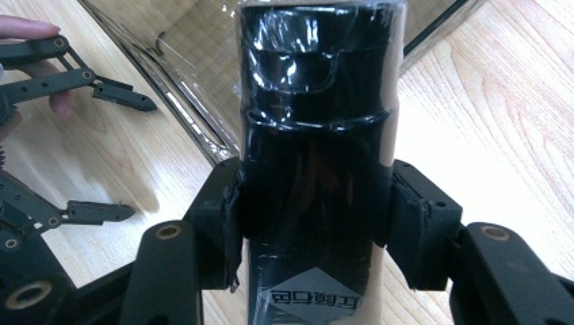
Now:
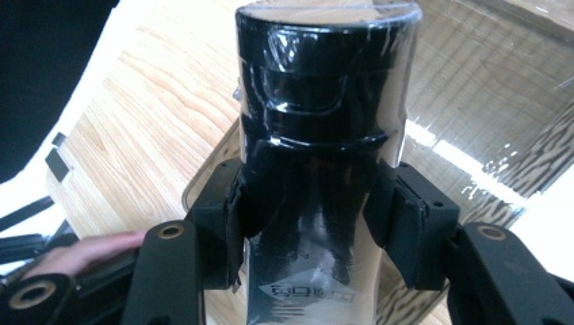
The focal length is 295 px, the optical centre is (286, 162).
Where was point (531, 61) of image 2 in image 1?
out of view
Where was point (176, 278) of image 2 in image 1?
on the gripper
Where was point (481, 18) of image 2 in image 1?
out of view
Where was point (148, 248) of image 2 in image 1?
on the gripper
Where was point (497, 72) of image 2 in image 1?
out of view
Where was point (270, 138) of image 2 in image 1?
moved
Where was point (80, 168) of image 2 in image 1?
out of view
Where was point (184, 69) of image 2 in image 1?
out of view
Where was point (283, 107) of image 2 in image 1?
moved
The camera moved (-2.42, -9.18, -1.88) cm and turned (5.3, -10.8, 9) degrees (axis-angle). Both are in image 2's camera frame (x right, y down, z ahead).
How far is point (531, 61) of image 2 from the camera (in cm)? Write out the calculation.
In image 1: out of view, so can't triangulate
Depth by eye: about 20.5 cm
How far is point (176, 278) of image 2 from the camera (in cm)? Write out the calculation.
In image 1: it moves with the camera, so can't triangulate
Depth by eye: about 5.4 cm
